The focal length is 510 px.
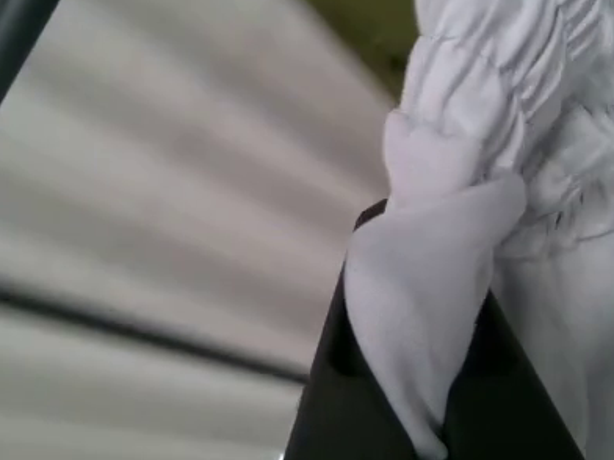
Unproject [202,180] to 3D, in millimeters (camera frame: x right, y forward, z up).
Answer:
(-199, 1017, 96)

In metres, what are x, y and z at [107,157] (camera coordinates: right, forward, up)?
(-0.346, 0.929, 0.128)

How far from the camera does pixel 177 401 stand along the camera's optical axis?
126.2cm

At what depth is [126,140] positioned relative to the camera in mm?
926

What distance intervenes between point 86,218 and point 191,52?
0.357 m

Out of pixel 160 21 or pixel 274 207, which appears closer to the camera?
pixel 160 21

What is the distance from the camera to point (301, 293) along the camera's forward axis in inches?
49.65

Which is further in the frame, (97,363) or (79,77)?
(97,363)

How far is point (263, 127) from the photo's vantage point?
1.010m

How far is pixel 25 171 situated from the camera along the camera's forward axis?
34.88 inches

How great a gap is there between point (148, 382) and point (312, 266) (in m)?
0.460

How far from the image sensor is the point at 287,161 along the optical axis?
106.7cm

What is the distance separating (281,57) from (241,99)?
0.107 m

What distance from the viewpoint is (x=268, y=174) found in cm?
106.6

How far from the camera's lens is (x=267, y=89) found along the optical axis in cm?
97.4

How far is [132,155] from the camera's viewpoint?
943mm

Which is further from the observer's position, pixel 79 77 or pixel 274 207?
pixel 274 207

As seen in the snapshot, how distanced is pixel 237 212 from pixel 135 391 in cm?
49.0

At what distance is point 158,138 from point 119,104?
0.088 meters

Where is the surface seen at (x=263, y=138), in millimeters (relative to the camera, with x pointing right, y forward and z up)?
(-81, 1021, 181)

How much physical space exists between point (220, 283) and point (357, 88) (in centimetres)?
51.5
